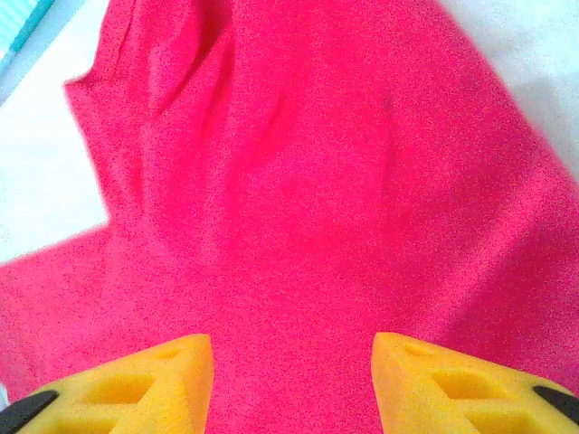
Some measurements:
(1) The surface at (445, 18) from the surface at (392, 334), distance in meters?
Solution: 0.096 m
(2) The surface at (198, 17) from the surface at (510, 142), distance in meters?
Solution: 0.138 m
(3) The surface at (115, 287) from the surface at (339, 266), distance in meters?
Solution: 0.184 m
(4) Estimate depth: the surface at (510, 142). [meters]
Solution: 0.107 m
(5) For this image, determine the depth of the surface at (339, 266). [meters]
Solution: 0.151 m
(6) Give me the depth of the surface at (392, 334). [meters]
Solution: 0.087 m
